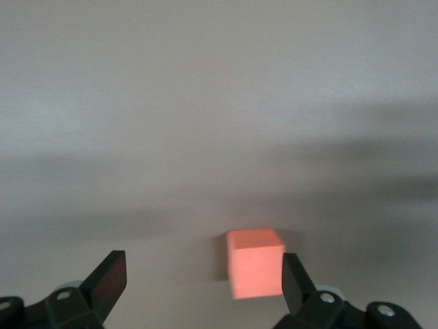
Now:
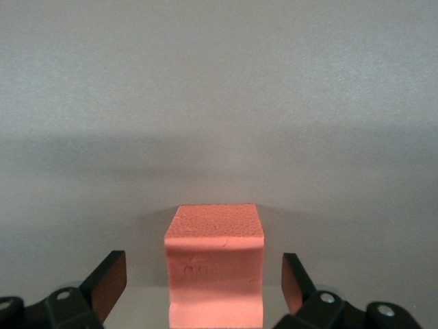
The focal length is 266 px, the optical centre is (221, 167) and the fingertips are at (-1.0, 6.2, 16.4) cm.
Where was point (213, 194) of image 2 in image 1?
[243, 220]
